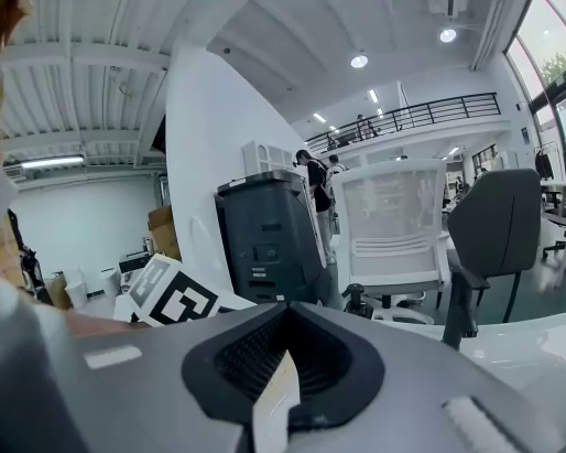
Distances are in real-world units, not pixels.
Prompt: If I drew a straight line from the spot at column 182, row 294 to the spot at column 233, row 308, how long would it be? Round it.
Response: around 44 cm

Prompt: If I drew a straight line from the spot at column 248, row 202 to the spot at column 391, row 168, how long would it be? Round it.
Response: around 79 cm

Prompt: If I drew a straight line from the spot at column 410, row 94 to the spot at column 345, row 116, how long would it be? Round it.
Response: around 236 cm

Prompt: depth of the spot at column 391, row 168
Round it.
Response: around 48 cm

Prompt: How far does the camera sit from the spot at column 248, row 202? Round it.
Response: around 101 cm

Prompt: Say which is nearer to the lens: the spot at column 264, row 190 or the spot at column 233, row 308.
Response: the spot at column 233, row 308

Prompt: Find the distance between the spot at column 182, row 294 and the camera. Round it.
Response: around 14 cm

